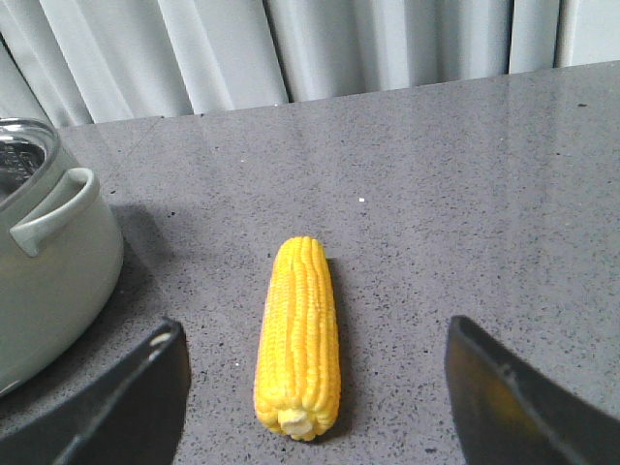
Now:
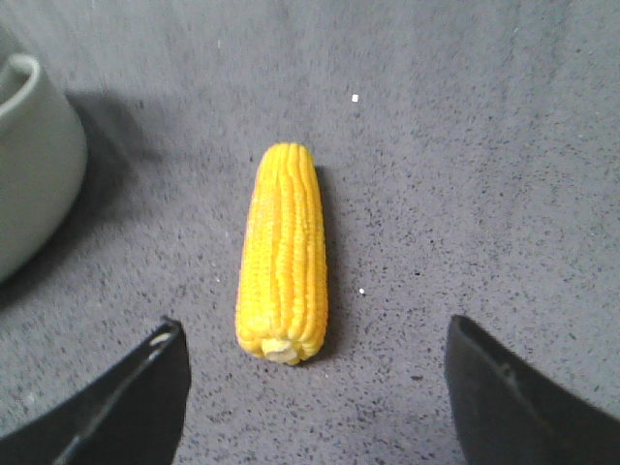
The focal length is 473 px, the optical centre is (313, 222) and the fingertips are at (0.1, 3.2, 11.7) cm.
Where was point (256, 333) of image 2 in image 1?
[272, 403]
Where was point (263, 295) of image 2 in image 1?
[279, 366]
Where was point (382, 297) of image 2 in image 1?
[393, 375]
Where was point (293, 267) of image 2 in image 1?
[306, 341]
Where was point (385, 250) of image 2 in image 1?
[393, 330]
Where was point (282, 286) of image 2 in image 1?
[296, 357]
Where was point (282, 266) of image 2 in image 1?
[297, 339]
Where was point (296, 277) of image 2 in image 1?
[310, 350]
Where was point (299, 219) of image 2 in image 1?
[312, 299]
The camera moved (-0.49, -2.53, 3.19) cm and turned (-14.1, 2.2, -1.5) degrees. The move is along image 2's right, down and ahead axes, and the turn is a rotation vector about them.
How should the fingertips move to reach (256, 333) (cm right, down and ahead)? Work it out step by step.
In image 1: (272, 403)
Lens distortion: small
With the camera's turn undone = (272, 403) rotated by (14.1, -2.2, 1.5) degrees = (254, 278)
Parallax in y = 278 - 333 = -55 px
Pixels from centre = 278 - 222 = 56 px
Depth = (focal length * move down - pixels from centre * move ahead) / parallax = (473 * (-2.53) - 56 * 3.19) / (-55) = (-1196.69 - 178.64) / (-55) = -1375.33 / (-55) = 25.0 cm
Right of the camera = (x - centre x) * depth / focal length = (256 - 313) * 25.0 / 473 = -3.0 cm
Down from the camera = (y - centre y) * depth / focal length = (333 - 222) * 25.0 / 473 = 5.9 cm
Offset = (right, down, depth) - fingertips = (-3.0, 5.9, 25.0) - (0.1, 3.2, 11.7) = (-3.1, 2.7, 13.3) cm
Is that point where the fingertips would close? no
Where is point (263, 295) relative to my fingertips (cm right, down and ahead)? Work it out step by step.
In image 1: (279, 366)
Lens distortion: small
With the camera's turn undone = (279, 366) rotated by (14.1, -2.2, 1.5) degrees = (260, 245)
Parallax in y = 245 - 295 = -50 px
Pixels from centre = 245 - 222 = 23 px
Depth = (focal length * move down - pixels from centre * move ahead) / parallax = (473 * (-2.53) - 23 * 3.19) / (-50) = (-1196.69 - 73.37) / (-50) = -1270.06 / (-50) = 25.4 cm
Right of the camera = (x - centre x) * depth / focal length = (263 - 313) * 25.4 / 473 = -2.7 cm
Down from the camera = (y - centre y) * depth / focal length = (295 - 222) * 25.4 / 473 = 3.9 cm
Offset = (right, down, depth) - fingertips = (-2.7, 3.9, 25.4) - (0.1, 3.2, 11.7) = (-2.8, 0.7, 13.7) cm
Is that point where the fingertips would close? no
